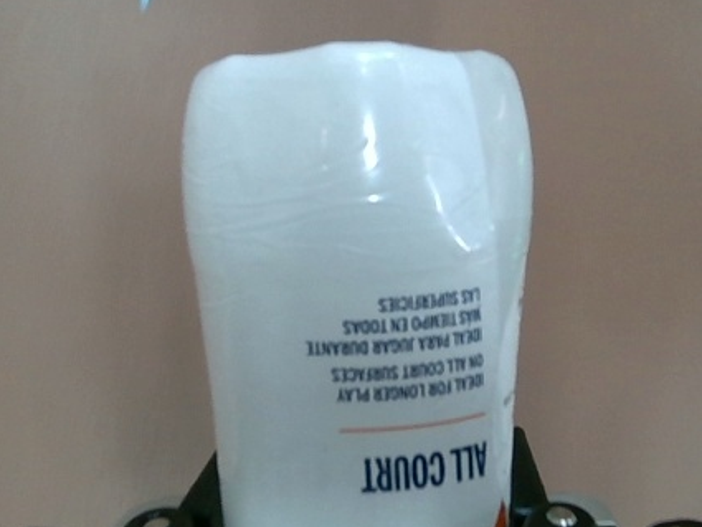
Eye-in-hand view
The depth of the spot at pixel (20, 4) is 0.23 m.
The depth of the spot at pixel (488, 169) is 0.13 m.
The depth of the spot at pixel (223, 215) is 0.13 m.
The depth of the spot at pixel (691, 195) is 0.32 m.
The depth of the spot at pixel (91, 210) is 0.26 m.
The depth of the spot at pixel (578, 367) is 0.33 m.
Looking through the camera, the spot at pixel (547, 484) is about 0.34 m away.
